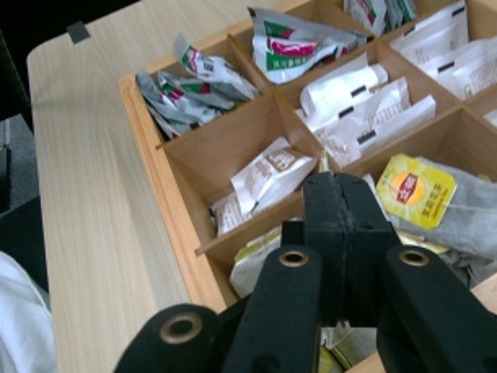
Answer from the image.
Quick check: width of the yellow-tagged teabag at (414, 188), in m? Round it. 0.03m
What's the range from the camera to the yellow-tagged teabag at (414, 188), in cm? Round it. 16cm
